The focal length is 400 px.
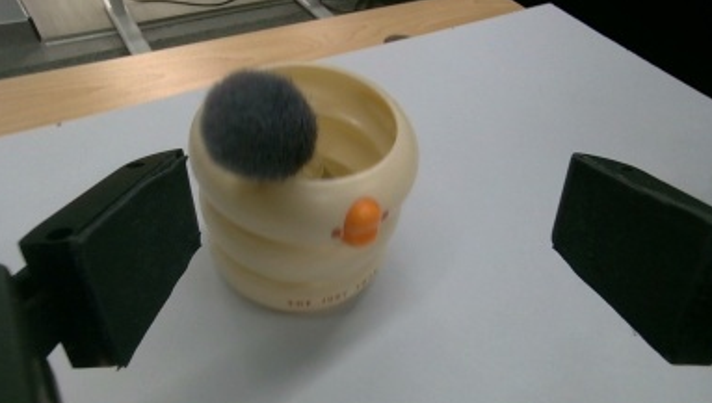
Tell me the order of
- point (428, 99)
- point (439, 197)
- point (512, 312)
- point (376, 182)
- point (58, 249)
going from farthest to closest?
point (428, 99) > point (439, 197) > point (512, 312) > point (376, 182) > point (58, 249)

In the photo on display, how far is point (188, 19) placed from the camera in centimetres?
156.9

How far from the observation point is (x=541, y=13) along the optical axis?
546 mm

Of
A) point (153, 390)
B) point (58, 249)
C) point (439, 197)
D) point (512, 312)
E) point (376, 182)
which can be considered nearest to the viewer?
point (58, 249)

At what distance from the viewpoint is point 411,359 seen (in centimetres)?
21.4

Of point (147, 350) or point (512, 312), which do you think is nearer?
point (147, 350)

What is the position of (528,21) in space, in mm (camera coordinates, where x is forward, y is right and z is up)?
(523, 223, 233)

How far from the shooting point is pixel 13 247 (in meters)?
0.22

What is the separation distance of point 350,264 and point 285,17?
175.3 centimetres

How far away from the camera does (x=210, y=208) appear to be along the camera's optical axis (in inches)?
6.82

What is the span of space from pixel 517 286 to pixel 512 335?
0.112ft

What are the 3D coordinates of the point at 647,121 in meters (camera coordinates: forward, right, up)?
(0.410, 0.297, 0.081)

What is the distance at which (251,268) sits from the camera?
0.612 ft

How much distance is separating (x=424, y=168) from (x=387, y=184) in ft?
0.51

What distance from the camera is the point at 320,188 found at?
15.0 centimetres

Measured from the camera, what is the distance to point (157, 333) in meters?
0.20

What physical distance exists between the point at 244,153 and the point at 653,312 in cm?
10.4

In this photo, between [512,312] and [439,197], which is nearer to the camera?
[512,312]

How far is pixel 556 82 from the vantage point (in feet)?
1.41

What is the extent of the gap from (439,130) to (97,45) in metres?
1.48

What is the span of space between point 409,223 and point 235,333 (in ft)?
0.43

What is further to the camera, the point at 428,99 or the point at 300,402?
the point at 428,99

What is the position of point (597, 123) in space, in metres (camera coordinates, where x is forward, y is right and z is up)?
(0.392, 0.234, 0.076)
